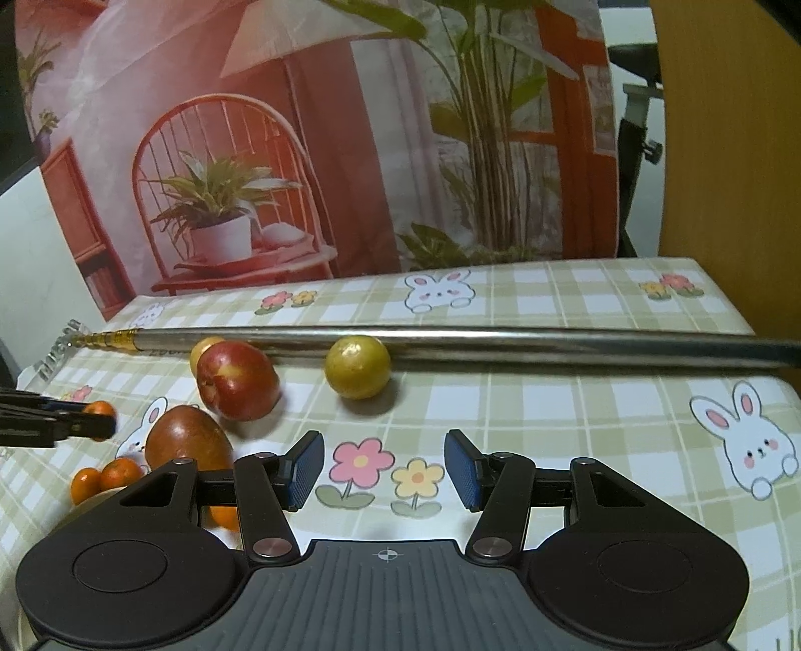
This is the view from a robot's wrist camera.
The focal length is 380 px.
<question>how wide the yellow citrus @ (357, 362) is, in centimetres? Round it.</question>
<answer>about 5 cm</answer>
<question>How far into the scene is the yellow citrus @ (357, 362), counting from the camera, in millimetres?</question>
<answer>about 264 mm</answer>
